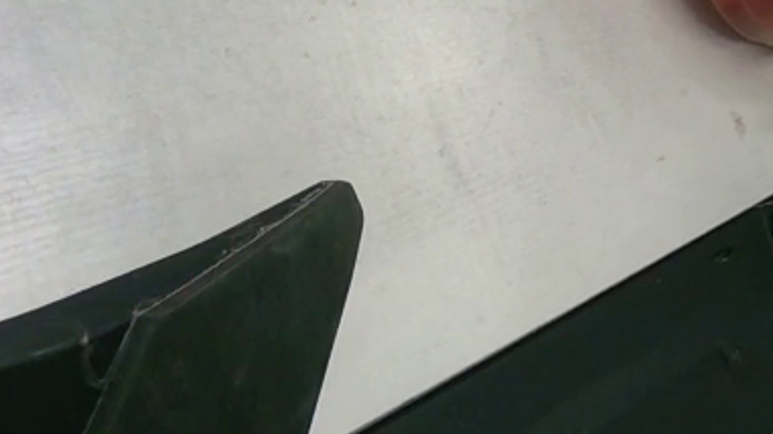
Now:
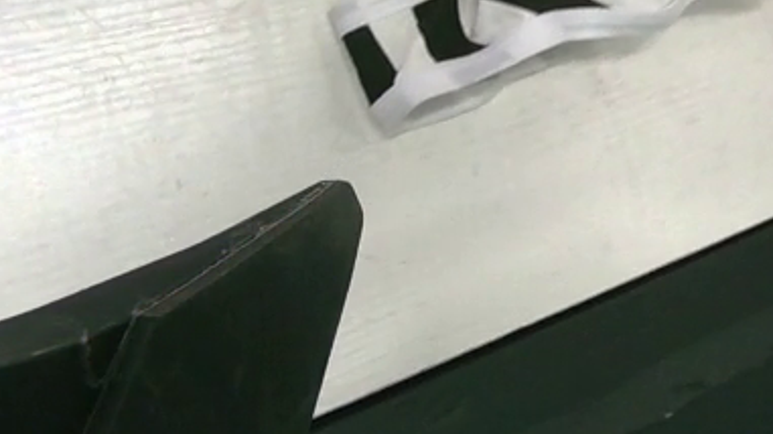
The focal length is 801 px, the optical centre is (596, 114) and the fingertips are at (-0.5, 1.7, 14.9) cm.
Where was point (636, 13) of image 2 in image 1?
[486, 114]
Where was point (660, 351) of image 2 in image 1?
[540, 408]
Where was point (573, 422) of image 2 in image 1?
out of view
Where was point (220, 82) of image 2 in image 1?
[121, 196]
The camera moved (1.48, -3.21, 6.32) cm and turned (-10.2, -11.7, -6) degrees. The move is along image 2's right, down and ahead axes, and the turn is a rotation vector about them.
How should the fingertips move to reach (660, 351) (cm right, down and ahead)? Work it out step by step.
In image 1: (540, 408)
Lens distortion: small
Corrected for the turn = (540, 408) rotated by (10.2, 11.7, 6) degrees = (681, 256)
Parallax in y = 256 − 351 = -95 px
Pixels from centre = 256 − 114 = 142 px
Depth = (focal length × move down − pixels from centre × move ahead) ÷ parallax = (801 × (-3.21) − 142 × 6.32) ÷ (-95) = (-2571.21 − 897.44) ÷ (-95) = -3468.65 ÷ (-95) = 36.5 cm
Right of the camera = (x − centre x) × depth ÷ focal length = (660 − 596) × 36.5 ÷ 801 = 2.9 cm
Down from the camera = (y − centre y) × depth ÷ focal length = (351 − 114) × 36.5 ÷ 801 = 10.8 cm
Offset = (right, down, depth) − fingertips = (2.9, 10.8, 36.5) − (-0.5, 1.7, 14.9) = (3.4, 9.1, 21.6) cm
Would closing now pinch that exact spot? no
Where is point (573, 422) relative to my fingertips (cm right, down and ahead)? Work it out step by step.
In image 1: out of view, so can't triangulate
Estimated depth ≈ 35.1 cm
Right of the camera = (x − centre x) × depth ÷ focal length = (573 − 596) × 35.1 ÷ 801 = -1.0 cm
Down from the camera = (y − centre y) × depth ÷ focal length = (422 − 114) × 35.1 ÷ 801 = 13.5 cm
Offset = (right, down, depth) − fingertips = (-1.0, 13.5, 35.1) − (-0.5, 1.7, 14.9) = (-0.5, 11.8, 20.2) cm
Would closing now pinch that exact spot? no
